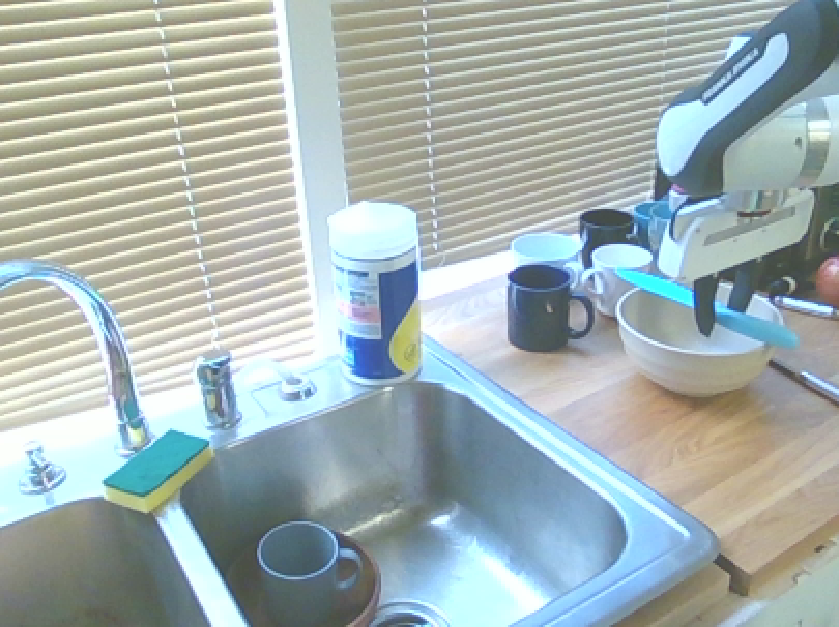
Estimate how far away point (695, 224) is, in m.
0.844
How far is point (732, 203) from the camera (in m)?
0.851
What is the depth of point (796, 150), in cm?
71.6
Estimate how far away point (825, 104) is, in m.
0.719
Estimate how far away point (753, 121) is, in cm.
64.4
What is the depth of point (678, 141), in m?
0.727
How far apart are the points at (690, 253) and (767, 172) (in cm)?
15.1
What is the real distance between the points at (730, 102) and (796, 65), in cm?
7.9
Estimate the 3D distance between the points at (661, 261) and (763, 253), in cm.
14.1
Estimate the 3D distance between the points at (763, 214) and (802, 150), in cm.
15.9
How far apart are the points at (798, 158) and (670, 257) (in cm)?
18.2
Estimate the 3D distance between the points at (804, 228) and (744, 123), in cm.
34.8
